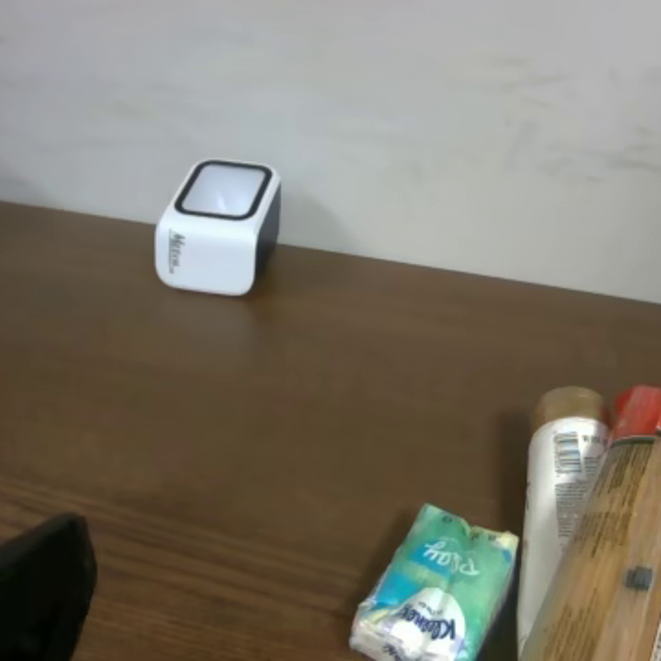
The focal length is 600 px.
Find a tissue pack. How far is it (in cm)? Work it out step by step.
Location: (432, 586)
Opposite edges: (387, 567), (493, 622)
Span in pixels = √((493 − 387)² + (622 − 567)²) = 119 px
Actual span ≈ 5.0 cm
Depth = focal length × actual span ÷ span in pixels = 600 × 5.0 ÷ 119 = 25.2 cm
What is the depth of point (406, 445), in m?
0.381
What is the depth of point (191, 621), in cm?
26.1
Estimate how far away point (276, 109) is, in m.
0.592
